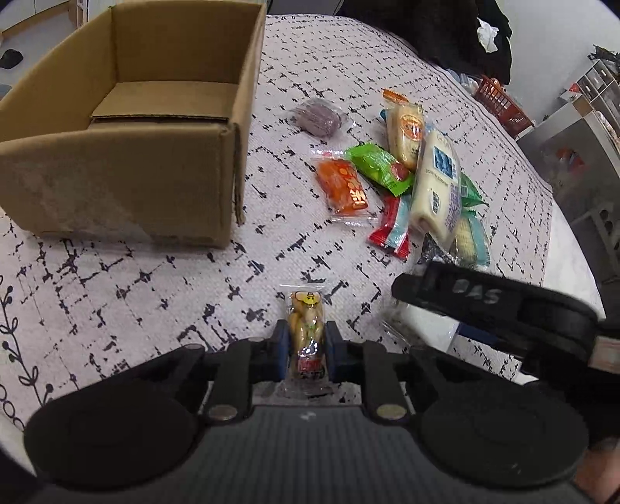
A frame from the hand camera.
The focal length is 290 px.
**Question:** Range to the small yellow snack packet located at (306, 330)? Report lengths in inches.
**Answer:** 5.6 inches.

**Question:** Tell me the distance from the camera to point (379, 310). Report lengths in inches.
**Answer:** 7.5 inches.

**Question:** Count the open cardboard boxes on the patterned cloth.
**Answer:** Just one.

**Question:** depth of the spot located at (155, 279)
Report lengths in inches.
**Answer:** 6.3 inches.

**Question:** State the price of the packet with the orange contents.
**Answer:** Can't tell from the photo.

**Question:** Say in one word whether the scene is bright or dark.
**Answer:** Bright

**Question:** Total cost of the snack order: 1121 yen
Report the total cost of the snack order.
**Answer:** The snack order costs 1121 yen in total.

